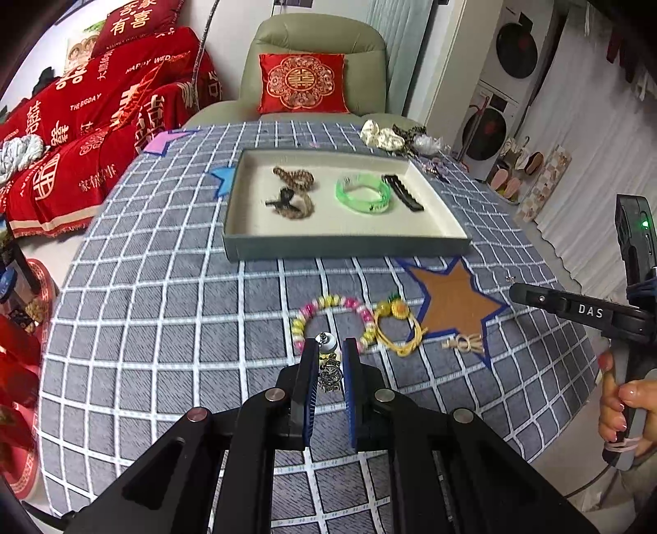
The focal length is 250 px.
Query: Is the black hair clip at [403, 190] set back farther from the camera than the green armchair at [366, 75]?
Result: No.
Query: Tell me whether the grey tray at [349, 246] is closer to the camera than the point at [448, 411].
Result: No.
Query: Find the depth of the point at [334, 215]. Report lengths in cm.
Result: 30.9 centimeters.
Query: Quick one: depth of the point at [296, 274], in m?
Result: 0.243 meters.
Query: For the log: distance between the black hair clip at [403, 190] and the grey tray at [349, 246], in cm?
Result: 18.0 centimeters.
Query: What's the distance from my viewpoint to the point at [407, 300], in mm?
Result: 249 millimeters.
